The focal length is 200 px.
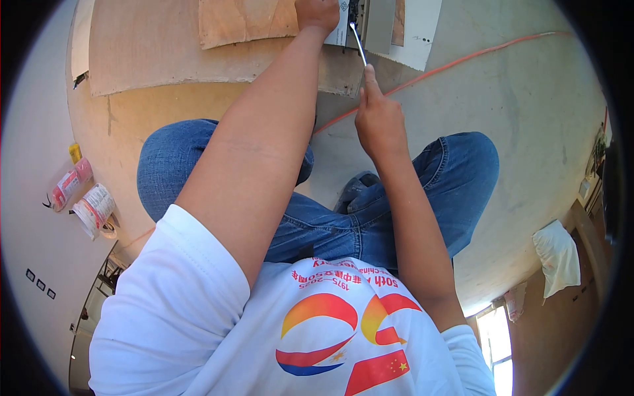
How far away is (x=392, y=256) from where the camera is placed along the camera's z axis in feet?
1.03

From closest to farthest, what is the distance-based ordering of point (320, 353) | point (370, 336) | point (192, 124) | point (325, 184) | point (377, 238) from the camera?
1. point (320, 353)
2. point (370, 336)
3. point (192, 124)
4. point (377, 238)
5. point (325, 184)

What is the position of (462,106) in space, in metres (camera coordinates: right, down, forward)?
(0.460, -0.264, 0.438)

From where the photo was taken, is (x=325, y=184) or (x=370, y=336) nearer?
(x=370, y=336)

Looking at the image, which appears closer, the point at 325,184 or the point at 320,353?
the point at 320,353

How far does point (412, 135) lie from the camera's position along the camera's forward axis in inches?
21.02

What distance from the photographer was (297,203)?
311mm

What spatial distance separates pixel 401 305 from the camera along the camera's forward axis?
0.19 metres

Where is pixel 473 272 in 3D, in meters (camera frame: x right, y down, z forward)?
(1.217, 0.579, 1.047)

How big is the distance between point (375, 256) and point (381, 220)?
63 mm

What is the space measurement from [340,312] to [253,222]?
0.12 meters

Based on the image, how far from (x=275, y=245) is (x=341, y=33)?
14.49 inches

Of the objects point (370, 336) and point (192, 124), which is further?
point (192, 124)

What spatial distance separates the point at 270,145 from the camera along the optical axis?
16.3 centimetres

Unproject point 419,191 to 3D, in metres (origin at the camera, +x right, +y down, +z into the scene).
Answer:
(0.155, -0.004, 0.257)

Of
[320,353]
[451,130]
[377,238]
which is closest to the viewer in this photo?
[320,353]

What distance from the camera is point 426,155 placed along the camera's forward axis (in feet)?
1.08

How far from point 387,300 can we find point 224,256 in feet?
0.64

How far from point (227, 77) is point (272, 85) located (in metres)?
0.31

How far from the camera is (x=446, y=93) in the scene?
16.82 inches

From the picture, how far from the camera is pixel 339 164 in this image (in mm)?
638

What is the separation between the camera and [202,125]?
0.19 metres

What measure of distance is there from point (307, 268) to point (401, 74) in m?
0.51
